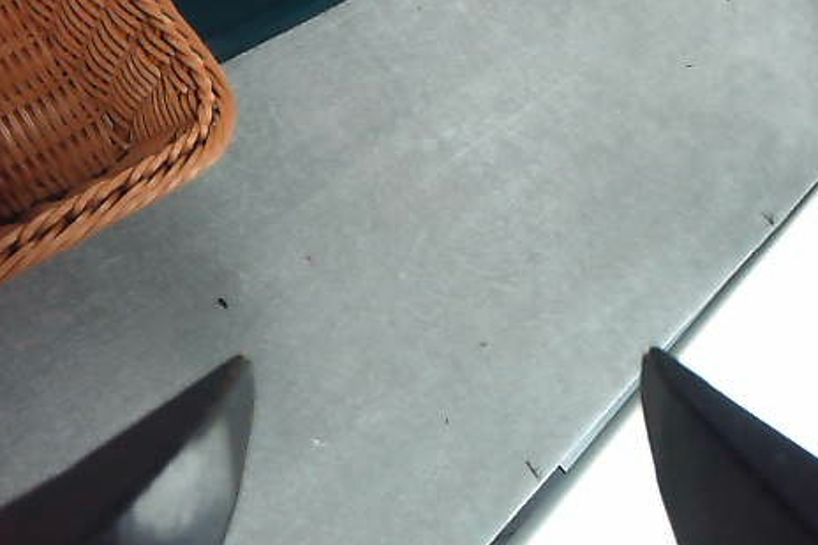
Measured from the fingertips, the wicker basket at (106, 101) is 28 cm away.
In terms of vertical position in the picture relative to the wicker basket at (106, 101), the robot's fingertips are further down.
